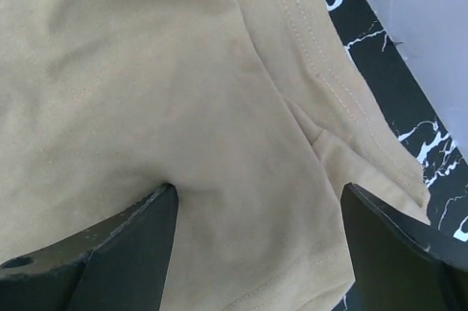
Q: In 3D, how far are the fingertips from the stitched hem at (250, 295)?
A: My estimate: 5.7 centimeters.
